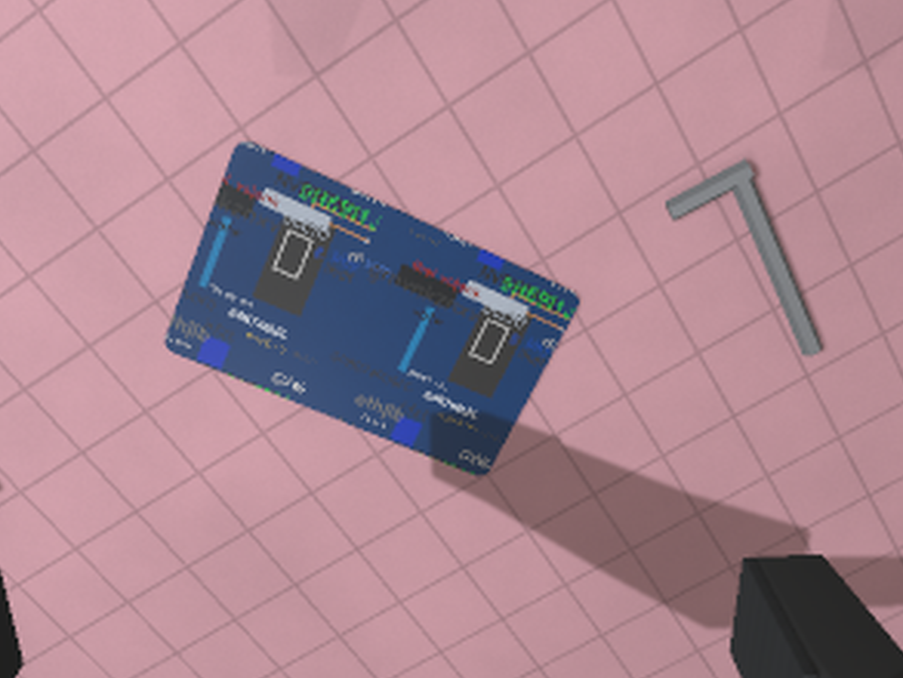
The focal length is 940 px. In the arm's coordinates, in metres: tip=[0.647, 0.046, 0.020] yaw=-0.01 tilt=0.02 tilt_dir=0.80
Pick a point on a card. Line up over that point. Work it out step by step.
Card: pixel (365, 312)
Where the gripper would land: (402, 342)
Error right in the image: about -0.008 m
Error up in the image: about 0.007 m
Image right, in the arm's axes = (cos(yaw), sin(yaw)) = (cos(-0.01), sin(-0.01)) = (1.000, -0.010)
Image up, in the arm's axes = (-sin(yaw), cos(yaw)) = (0.010, 1.000)
Move = error right * image right + error up * image up = -0.008 * (1.000, -0.010) + 0.007 * (0.010, 1.000) = (-0.008, 0.007) m
Goal = tip + move = (0.647, 0.046) + (-0.008, 0.007) = (0.639, 0.053) m
Length of the move = sqrt((-0.008)^2 + 0.007^2) = 0.011 m
Lined up before the move (within 0.02 m)? 0.011 < 0.02, so yes
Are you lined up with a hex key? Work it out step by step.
Hex key: pixel (762, 238)
Where the gripper would land: (402, 342)
Error right in the image: about 0.084 m
Error up in the image: about 0.025 m
Image right, in the arm's axes = (cos(yaw), sin(yaw)) = (cos(-0.01), sin(-0.01)) = (1.000, -0.010)
Image up, in the arm's axes = (-sin(yaw), cos(yaw)) = (0.010, 1.000)
Move = error right * image right + error up * image up = 0.084 * (1.000, -0.010) + 0.025 * (0.010, 1.000) = (0.084, 0.024) m
Goal = tip + move = (0.647, 0.046) + (0.084, 0.024) = (0.731, 0.070) m
Length of the move = sqrt(0.084^2 + 0.024^2) = 0.087 m
Lined up (within 0.02 m)? 0.087 >= 0.02, so no
